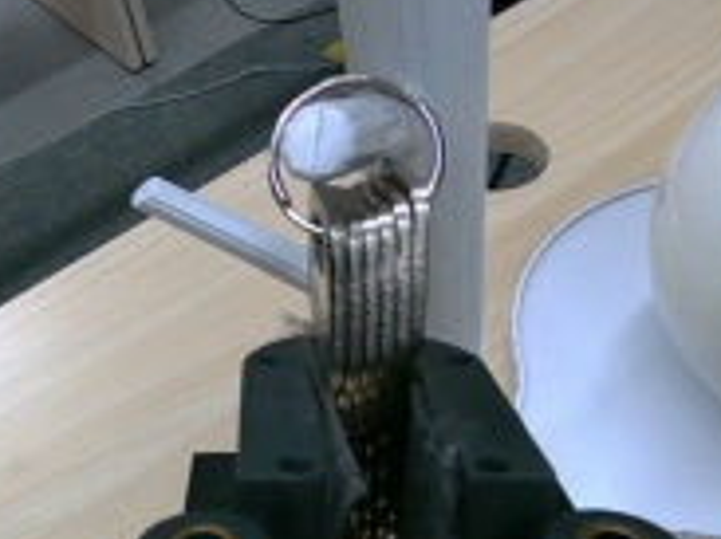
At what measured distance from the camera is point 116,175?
1.47m

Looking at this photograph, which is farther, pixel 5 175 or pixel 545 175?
pixel 5 175

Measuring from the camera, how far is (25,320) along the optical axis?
37.8cm

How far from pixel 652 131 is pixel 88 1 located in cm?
149.2

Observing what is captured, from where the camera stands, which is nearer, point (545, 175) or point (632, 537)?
point (632, 537)

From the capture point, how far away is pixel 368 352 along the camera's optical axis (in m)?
0.11

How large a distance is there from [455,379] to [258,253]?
7.5 cm

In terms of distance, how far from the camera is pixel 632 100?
42.3 centimetres

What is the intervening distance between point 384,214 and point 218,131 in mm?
1448

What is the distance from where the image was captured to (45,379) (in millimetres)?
352

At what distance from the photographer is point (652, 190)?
1.186ft

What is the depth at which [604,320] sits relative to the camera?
12.75 inches

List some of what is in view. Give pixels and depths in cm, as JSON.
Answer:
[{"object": "small peg", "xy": [214, 226], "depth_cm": 16.6}, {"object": "white post", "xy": [411, 53], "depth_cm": 12.0}]

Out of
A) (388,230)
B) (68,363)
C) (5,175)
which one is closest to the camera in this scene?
(388,230)

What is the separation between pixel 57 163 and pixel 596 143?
128.7 centimetres

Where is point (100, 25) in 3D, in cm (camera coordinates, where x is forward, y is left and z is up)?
(167.0, 50.9, 47.3)

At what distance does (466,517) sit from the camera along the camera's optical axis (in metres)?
0.08

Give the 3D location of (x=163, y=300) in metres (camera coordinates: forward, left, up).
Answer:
(0.374, 0.088, -0.014)
